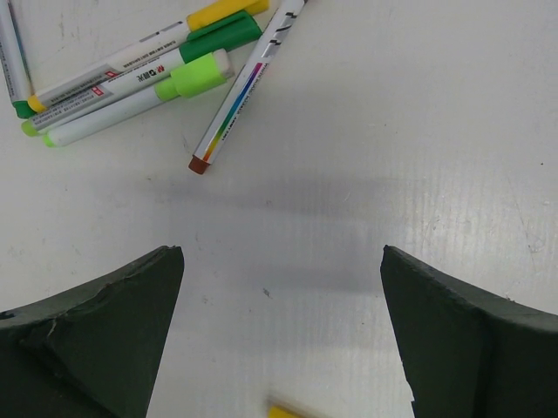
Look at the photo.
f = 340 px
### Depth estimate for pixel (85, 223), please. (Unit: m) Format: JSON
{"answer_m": 0.195}

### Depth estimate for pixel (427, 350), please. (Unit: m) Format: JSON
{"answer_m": 0.100}

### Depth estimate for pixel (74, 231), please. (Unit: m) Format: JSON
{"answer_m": 0.197}

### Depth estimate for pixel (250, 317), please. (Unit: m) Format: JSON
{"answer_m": 0.187}

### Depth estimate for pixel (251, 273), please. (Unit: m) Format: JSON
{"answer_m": 0.185}

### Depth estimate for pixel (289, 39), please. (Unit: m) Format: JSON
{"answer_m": 0.172}

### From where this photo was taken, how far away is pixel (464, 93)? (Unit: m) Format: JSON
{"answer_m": 0.164}

